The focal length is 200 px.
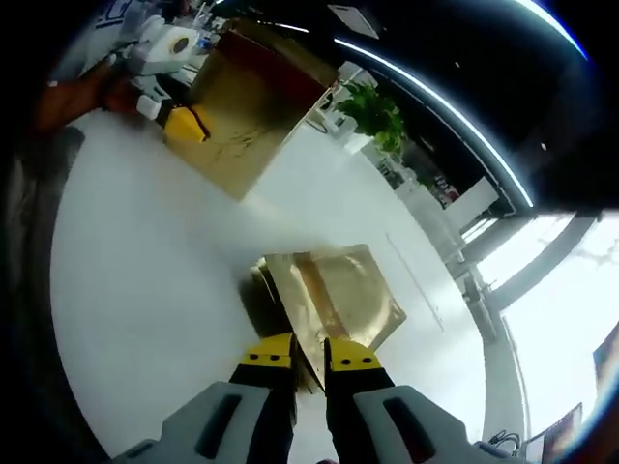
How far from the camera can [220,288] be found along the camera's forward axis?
145 mm

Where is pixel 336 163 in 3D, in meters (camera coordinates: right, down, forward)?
(0.052, -0.220, 0.583)

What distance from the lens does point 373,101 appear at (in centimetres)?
64.8

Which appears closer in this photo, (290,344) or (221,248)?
(290,344)

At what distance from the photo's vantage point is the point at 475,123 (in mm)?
2386

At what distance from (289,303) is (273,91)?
175mm

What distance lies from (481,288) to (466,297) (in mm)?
577

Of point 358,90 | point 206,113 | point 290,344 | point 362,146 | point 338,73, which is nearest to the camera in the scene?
point 290,344

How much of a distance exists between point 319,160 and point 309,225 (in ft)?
0.91

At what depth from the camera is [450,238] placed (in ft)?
3.20

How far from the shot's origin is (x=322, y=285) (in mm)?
184

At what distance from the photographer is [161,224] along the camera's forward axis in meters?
0.14

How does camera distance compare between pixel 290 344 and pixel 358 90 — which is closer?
pixel 290 344

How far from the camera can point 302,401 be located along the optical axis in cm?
12.3

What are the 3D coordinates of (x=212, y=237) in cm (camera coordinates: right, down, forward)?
(-9.5, -0.1, 16.7)

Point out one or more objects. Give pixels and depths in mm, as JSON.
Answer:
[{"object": "flat gold mask packet", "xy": [338, 295], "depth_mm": 193}]

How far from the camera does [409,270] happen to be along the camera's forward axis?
464 mm
